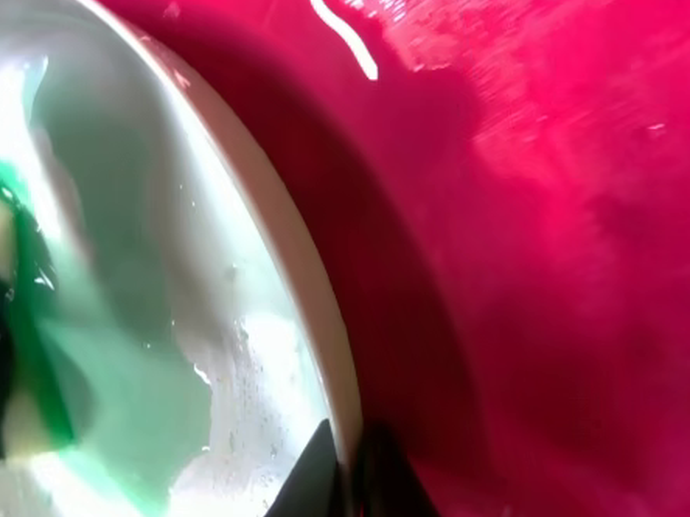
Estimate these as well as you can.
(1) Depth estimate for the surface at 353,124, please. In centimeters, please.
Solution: 8.6 cm
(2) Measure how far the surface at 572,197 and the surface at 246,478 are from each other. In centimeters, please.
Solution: 9.1 cm
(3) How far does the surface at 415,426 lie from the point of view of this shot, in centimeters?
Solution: 9.3 cm
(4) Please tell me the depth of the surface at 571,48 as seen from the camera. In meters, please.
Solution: 0.065 m
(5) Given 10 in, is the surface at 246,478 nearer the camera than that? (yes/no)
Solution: yes
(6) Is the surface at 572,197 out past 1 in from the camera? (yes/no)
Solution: yes
